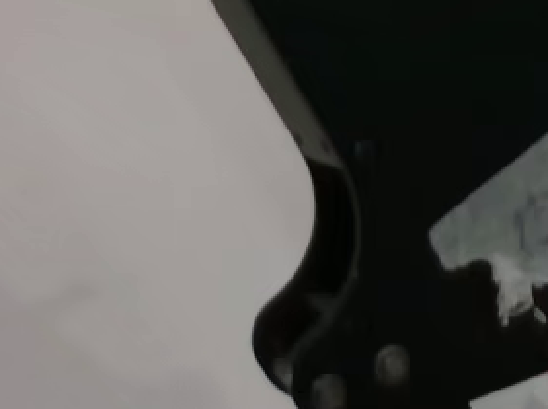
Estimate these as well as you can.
**Question:** If I'm looking through this camera, how far away is pixel <248, 302>?
(1) 18.5 inches (2) 8.6 inches
**Answer:** 1

**Question:** Pixel <205, 162> or pixel <34, 392>: which one is farther away from the camera?
(1) pixel <34, 392> (2) pixel <205, 162>
**Answer:** 2

**Question:** Pixel <102, 369> is how far from the camera?
(1) 3.5 inches (2) 1.6 inches (3) 16.9 inches (4) 7.7 inches
**Answer:** 3

**Question:** How far away from the viewer does pixel <180, 74> sit?
(1) 51.6 inches (2) 23.5 inches
**Answer:** 2

**Question:** Say the depth of pixel <0, 182>.
(1) 20.0 inches (2) 45.9 inches (3) 30.3 inches (4) 13.2 inches
**Answer:** 1

